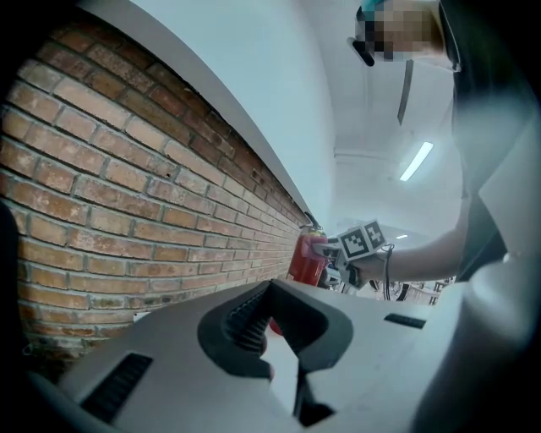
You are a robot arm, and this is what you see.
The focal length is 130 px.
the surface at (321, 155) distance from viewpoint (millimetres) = 1197
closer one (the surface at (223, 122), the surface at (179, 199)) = surface at (179, 199)
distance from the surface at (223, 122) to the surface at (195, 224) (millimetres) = 390
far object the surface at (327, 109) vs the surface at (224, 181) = surface at (327, 109)
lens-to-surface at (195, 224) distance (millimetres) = 406
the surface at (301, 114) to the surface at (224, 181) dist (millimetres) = 588
